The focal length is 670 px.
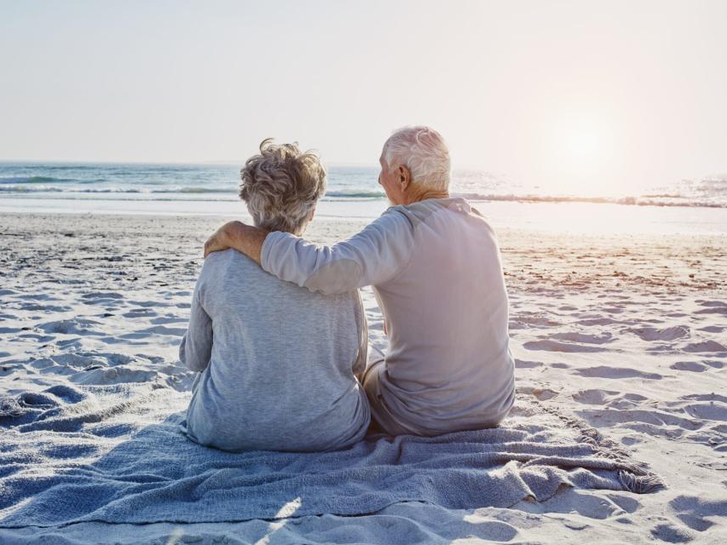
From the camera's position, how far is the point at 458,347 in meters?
2.69

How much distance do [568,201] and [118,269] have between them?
19.8m

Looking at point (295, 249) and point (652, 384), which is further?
point (652, 384)

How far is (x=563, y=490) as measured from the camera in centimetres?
255

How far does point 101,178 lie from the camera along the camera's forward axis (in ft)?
124

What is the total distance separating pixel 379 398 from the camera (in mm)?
2959

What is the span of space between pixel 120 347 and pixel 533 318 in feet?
10.7

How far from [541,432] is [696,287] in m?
4.88

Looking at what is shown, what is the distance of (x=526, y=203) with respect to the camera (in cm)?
2367

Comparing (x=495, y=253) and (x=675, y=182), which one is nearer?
(x=495, y=253)

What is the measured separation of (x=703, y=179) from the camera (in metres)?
49.2

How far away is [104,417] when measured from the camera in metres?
3.30

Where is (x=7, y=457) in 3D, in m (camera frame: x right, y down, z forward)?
(-1.42, 0.74, 2.69)

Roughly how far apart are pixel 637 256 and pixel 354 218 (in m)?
7.93

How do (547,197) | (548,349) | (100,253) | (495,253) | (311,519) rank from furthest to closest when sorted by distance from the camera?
(547,197) → (100,253) → (548,349) → (495,253) → (311,519)

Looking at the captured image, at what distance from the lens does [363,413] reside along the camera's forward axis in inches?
113

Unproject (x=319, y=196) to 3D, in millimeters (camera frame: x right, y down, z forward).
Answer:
(-178, -306, 2687)

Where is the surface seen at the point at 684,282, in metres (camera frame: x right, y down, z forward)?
(3.58, 0.11, 7.45)

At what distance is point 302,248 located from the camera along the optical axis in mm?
2396

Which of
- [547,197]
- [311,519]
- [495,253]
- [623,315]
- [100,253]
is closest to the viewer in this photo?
[311,519]

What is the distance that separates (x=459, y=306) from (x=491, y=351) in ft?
0.86

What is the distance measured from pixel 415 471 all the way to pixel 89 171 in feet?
153

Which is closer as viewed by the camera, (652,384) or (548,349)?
(652,384)
